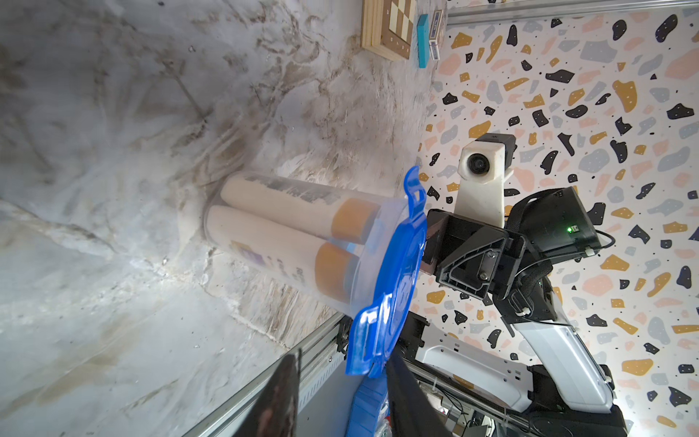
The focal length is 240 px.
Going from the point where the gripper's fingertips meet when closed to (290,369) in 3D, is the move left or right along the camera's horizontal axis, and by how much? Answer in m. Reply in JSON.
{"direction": "left", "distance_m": 0.019}

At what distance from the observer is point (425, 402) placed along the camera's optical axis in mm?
68

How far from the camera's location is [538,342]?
12.91 inches

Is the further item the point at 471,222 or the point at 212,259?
the point at 471,222

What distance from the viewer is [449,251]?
0.859 feet

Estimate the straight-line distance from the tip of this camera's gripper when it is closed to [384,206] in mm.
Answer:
76

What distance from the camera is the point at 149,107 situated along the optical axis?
137 millimetres

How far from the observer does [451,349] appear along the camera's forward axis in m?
0.472

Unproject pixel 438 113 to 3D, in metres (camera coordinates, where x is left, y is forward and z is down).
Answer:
(-0.289, 0.756, -0.330)

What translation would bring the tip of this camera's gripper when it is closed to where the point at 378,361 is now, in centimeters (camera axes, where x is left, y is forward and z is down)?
(-1.7, 2.9, 1.3)

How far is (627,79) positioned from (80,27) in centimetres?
95.2

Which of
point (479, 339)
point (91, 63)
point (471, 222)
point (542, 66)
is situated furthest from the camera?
point (479, 339)

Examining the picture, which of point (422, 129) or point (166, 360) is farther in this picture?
point (422, 129)

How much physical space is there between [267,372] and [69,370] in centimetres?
20.3

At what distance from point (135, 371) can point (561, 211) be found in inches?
15.23

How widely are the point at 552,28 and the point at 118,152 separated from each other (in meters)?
0.930

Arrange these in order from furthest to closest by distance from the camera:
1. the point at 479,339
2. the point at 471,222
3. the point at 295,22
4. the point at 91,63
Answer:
the point at 479,339, the point at 471,222, the point at 295,22, the point at 91,63

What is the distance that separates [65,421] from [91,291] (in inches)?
2.81

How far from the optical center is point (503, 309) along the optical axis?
0.308 meters

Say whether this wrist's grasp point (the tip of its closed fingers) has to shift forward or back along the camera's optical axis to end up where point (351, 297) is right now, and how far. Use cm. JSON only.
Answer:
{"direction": "forward", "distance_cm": 3.1}

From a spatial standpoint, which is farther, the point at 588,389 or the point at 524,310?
the point at 588,389

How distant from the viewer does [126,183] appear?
0.448 feet

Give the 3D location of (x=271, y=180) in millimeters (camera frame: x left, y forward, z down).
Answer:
(53, 176, -31)

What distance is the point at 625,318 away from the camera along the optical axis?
630mm

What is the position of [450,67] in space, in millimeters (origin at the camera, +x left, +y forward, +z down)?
(-313, 731, -446)

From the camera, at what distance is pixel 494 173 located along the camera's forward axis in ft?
0.730

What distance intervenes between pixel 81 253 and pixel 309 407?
0.444 meters
